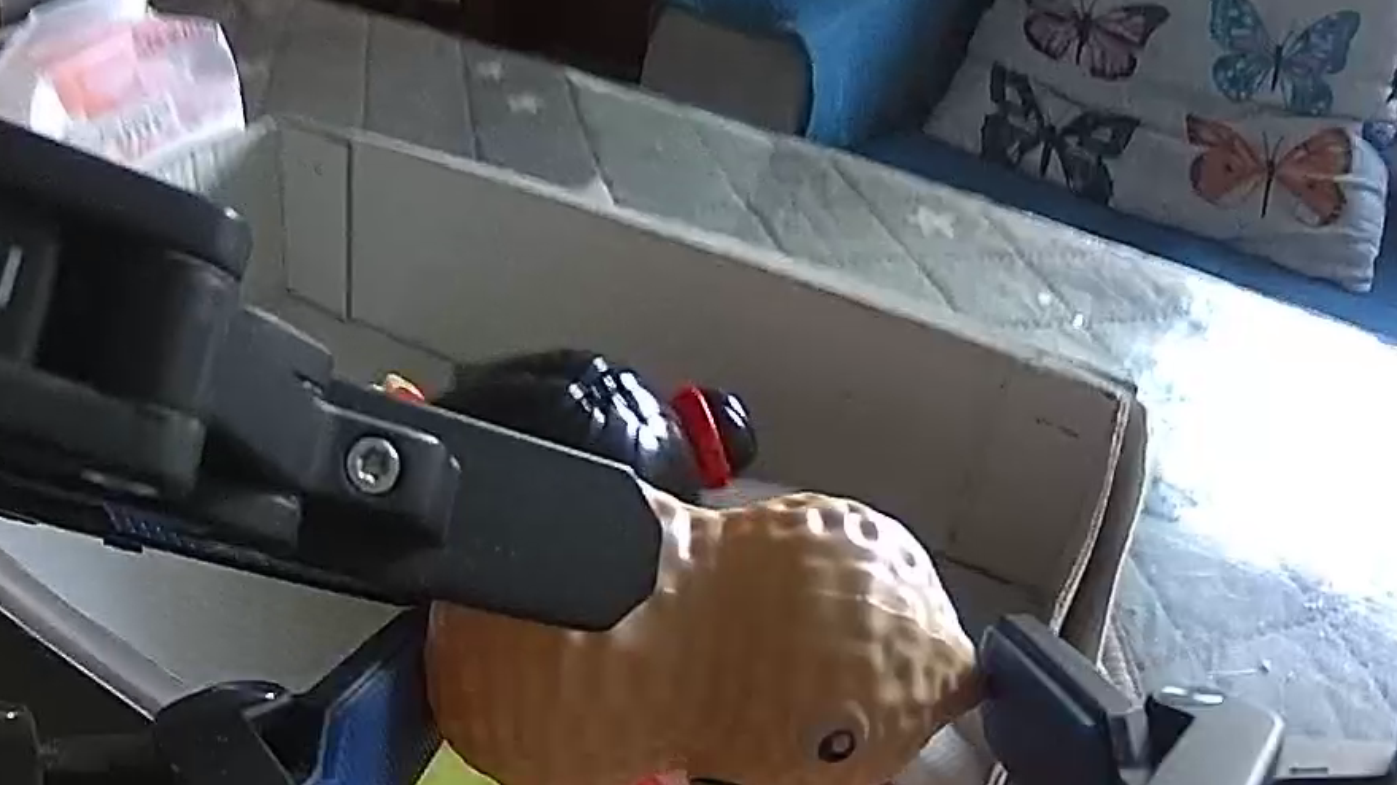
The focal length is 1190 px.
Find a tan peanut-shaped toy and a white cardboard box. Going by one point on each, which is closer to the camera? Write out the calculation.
Tan peanut-shaped toy: pixel (792, 658), depth ≈ 11.9 cm
White cardboard box: pixel (420, 264), depth ≈ 34.9 cm
Depths: 11.9 < 34.9
Answer: tan peanut-shaped toy
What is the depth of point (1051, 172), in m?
1.380
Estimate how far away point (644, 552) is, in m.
0.125
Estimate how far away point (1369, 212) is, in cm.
126.0
